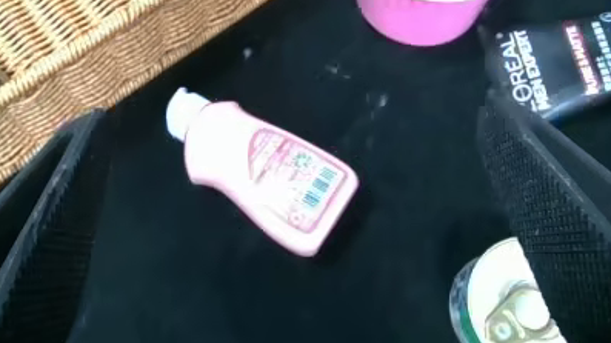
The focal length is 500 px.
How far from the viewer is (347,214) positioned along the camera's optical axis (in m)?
0.287

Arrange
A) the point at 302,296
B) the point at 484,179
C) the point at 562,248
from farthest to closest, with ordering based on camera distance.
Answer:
the point at 484,179 > the point at 302,296 > the point at 562,248

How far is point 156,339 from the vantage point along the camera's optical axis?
0.258 m

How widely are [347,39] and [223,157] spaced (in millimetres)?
121

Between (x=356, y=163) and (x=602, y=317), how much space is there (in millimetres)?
214

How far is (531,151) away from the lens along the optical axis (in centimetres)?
10.2

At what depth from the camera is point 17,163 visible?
0.276 meters

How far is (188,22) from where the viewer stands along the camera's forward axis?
0.932ft

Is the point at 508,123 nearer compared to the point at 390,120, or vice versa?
the point at 508,123

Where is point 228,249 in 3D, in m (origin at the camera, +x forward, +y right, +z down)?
(0.275, -0.043, 0.043)

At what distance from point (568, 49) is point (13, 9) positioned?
35.2 cm

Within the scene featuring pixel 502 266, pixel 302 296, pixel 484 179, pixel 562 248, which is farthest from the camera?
pixel 484 179

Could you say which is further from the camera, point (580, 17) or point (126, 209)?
point (580, 17)

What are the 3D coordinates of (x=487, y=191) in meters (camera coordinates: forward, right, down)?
(0.297, 0.102, 0.011)

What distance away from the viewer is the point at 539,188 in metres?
0.099

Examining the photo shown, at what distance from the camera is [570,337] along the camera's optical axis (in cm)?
9.4

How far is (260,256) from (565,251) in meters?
0.198

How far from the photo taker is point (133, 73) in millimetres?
285

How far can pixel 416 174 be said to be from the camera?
0.298 m

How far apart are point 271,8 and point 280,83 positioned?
2.25 inches

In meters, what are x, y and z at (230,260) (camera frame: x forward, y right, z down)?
(0.274, -0.042, 0.049)

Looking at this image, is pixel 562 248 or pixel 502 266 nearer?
pixel 562 248

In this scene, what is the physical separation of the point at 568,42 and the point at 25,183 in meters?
0.313
